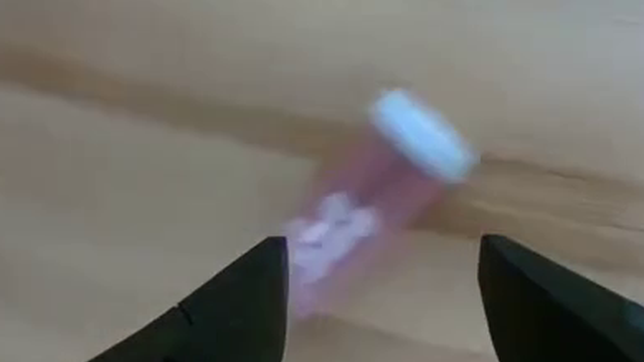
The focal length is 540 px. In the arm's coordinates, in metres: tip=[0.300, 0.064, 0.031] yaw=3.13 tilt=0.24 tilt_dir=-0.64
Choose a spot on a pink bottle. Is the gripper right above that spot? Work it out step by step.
Pink bottle: at (411, 157)
Going straight down, the gripper lands at: (409, 210)
Gap right in the image ≈ 0.001 m
Gap up in the image ≈ 0.016 m
Image right, in the arm's axes = (cos(yaw), sin(yaw)) = (cos(3.13), sin(3.13)) = (-1.000, 0.012)
Image up, in the arm's axes = (-sin(yaw), cos(yaw)) = (-0.012, -1.000)
Move = gap right × image right + gap up × image up = 0.001 × (-1.000, 0.012) + 0.016 × (-0.012, -1.000) = (-0.001, -0.016) m
Goal = tip + move = (0.300, 0.064) + (-0.001, -0.016) = (0.299, 0.048) m
Length of the move = √((-0.001)² + (-0.016)²) = 0.016 m
Lined up (within 0.02 m)? 0.016 < 0.02, so yes
